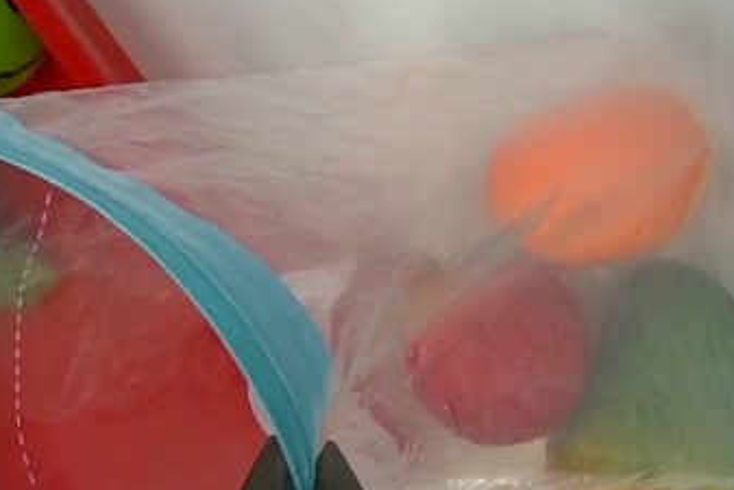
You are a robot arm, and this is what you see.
- Judging by the image, how wide do you think the red fruit near x=502, y=362 is?
- It measures about 6.7 cm.
